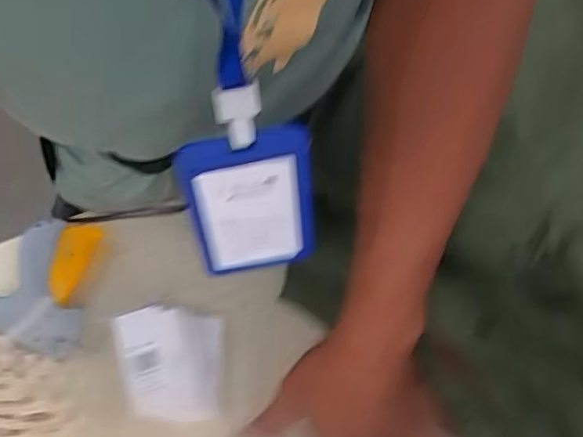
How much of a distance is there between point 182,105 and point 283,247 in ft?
0.340

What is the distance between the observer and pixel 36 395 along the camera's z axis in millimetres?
435

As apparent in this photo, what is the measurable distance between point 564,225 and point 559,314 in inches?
2.02

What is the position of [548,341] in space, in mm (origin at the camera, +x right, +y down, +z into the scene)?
(141, 68, 353)

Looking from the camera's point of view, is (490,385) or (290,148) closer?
(290,148)

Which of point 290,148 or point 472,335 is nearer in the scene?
point 290,148

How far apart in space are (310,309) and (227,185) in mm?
190

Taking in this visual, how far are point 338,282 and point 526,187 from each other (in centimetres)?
15.2

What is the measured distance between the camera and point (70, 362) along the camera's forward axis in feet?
1.495

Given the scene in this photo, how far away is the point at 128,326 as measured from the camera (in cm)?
45.1

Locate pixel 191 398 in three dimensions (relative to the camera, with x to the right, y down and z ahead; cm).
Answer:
(-7.1, 12.8, 42.5)

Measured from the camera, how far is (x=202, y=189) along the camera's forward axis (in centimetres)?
32.5

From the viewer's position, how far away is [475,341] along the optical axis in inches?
15.21

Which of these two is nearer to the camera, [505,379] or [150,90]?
[150,90]

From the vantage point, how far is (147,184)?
0.514 m

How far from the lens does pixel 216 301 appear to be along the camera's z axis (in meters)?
0.495

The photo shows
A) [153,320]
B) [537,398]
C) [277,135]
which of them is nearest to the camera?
[277,135]

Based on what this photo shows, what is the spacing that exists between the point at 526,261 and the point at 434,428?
0.138 metres

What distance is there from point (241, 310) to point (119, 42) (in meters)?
0.257

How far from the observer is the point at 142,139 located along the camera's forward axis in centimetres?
38.1

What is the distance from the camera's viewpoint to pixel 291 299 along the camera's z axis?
0.494m

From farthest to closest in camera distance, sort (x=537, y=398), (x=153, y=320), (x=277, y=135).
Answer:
(x=153, y=320) → (x=537, y=398) → (x=277, y=135)

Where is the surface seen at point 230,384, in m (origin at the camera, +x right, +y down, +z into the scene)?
(-0.047, 0.127, 0.462)
